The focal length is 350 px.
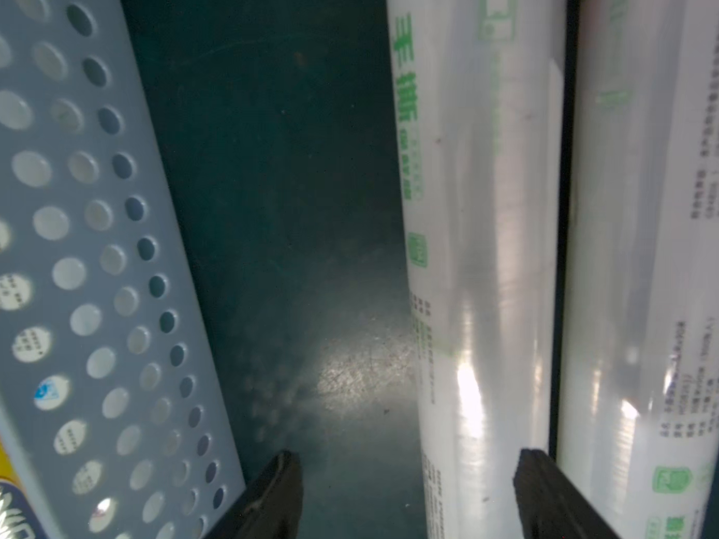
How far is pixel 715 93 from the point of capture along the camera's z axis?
76 millimetres

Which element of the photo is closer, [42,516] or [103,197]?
[42,516]

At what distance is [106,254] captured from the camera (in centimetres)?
13.8

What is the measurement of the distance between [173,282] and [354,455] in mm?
121

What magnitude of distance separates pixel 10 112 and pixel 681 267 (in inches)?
7.71

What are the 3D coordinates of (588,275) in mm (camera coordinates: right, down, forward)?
(75, 2, 106)

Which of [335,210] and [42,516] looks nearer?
[42,516]

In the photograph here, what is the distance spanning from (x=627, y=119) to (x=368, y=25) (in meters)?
0.095

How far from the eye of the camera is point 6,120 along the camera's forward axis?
0.368ft

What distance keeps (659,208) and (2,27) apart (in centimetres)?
19.1

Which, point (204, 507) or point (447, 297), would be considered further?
point (204, 507)

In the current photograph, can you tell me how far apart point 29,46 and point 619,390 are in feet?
0.687

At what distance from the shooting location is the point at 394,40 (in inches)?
3.84

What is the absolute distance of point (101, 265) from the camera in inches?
5.31

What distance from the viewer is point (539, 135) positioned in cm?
8.9

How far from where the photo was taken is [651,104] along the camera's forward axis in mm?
83

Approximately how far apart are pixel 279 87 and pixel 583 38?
0.109m

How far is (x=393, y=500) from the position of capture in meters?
0.189

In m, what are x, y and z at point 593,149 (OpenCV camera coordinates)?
(0.070, -0.033, 0.098)

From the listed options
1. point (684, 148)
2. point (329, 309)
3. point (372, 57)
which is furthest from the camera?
point (329, 309)

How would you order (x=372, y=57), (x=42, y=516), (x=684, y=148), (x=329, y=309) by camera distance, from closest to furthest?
(x=684, y=148) → (x=42, y=516) → (x=372, y=57) → (x=329, y=309)

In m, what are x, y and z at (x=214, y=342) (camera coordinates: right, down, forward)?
(-0.073, 0.035, 0.185)

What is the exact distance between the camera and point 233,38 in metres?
0.146
